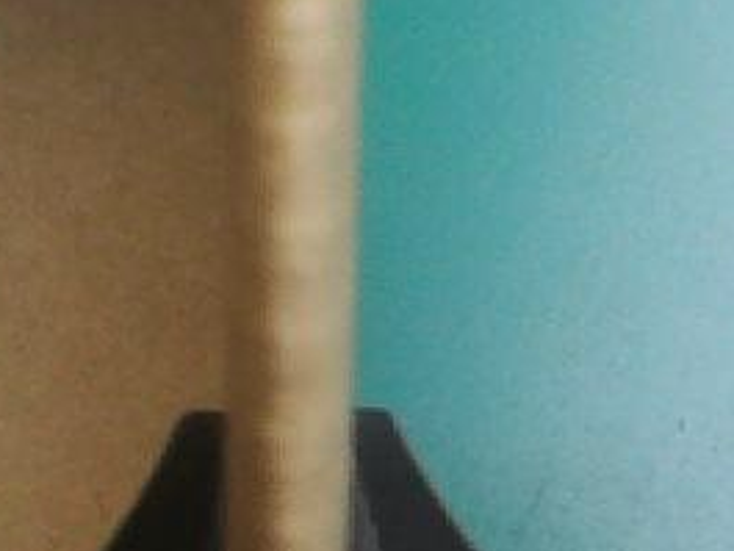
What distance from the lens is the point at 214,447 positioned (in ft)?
0.359

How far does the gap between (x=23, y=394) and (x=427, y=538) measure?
87mm

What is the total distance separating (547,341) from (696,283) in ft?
0.143

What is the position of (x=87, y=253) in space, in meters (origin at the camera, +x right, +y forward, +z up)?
(-0.035, 0.167, 0.003)

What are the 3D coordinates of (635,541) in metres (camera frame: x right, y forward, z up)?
(0.067, 0.361, -0.067)

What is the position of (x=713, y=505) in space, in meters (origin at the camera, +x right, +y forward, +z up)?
(0.087, 0.360, -0.057)

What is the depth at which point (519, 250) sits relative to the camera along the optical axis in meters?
0.396

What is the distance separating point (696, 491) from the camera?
0.363 meters

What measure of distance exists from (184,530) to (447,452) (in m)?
0.286

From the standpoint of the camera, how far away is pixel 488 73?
0.425 m

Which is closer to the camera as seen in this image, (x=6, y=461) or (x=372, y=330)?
(x=6, y=461)

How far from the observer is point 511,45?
1.407 feet

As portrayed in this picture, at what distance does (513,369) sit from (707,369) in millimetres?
50

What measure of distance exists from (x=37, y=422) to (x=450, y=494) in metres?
0.216

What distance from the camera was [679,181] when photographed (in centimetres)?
39.6

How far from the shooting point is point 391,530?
0.098 meters

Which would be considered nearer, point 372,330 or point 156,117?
point 156,117

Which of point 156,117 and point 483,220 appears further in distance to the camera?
point 483,220

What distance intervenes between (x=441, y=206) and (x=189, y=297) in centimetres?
24.5

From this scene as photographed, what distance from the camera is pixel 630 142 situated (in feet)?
1.321

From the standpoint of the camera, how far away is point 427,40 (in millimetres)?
437
